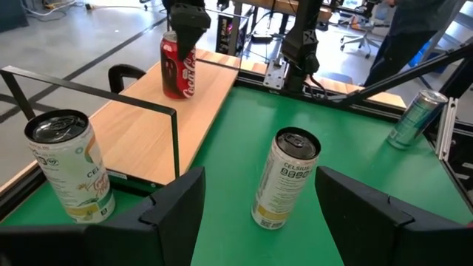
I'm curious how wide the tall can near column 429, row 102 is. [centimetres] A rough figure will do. 5 cm.
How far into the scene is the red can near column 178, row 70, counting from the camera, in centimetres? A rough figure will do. 46 cm.
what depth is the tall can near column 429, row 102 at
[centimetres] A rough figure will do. 51 cm.
